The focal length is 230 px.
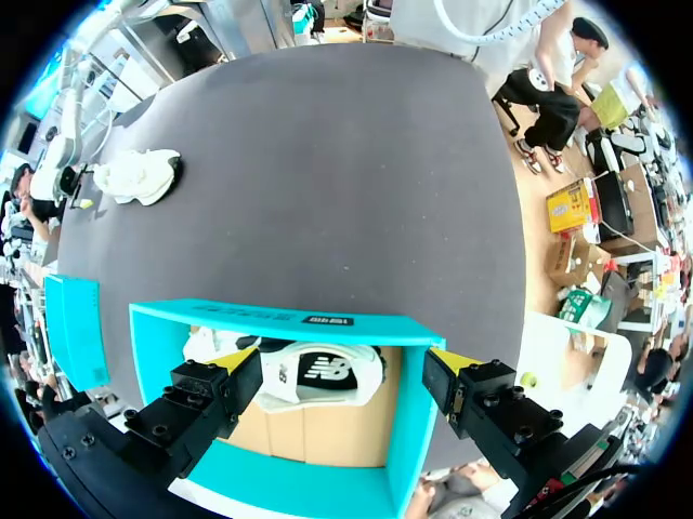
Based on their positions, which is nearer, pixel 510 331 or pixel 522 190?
pixel 510 331

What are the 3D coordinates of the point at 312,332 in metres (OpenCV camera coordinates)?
(-0.028, 0.058, 0.190)

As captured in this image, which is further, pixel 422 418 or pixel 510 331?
pixel 510 331

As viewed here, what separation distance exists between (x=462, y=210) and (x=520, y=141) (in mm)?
1473

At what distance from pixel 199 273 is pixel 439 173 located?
1.442 ft

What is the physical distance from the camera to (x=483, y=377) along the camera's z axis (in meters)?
0.066

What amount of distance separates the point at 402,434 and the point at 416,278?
0.230 m

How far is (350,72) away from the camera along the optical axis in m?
0.364

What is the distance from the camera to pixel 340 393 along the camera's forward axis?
23.8 cm

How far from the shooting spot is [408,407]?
24.6 cm

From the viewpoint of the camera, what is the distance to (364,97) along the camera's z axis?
0.356m

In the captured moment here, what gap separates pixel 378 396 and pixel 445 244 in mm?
256

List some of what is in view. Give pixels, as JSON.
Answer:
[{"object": "box wall", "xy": [283, 318]}]

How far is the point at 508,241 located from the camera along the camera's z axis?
1.066 feet

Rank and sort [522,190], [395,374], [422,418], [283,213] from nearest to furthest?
[422,418] < [395,374] < [283,213] < [522,190]

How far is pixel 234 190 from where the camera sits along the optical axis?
34.8 centimetres

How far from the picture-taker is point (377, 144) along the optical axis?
13.61 inches

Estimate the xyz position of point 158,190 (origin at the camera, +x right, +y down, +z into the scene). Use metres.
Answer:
(-0.377, -0.150, 0.333)
